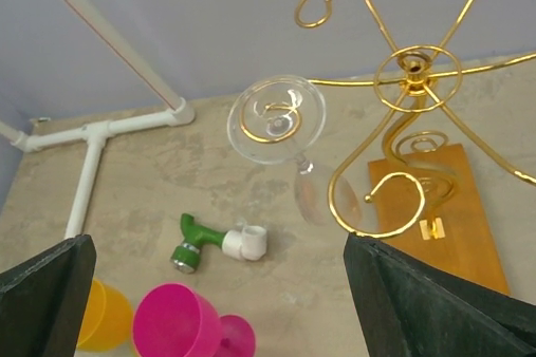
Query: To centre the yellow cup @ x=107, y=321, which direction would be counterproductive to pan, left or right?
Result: right
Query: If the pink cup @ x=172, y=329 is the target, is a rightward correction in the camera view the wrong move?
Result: yes
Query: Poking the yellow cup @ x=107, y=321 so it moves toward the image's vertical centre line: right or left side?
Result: left
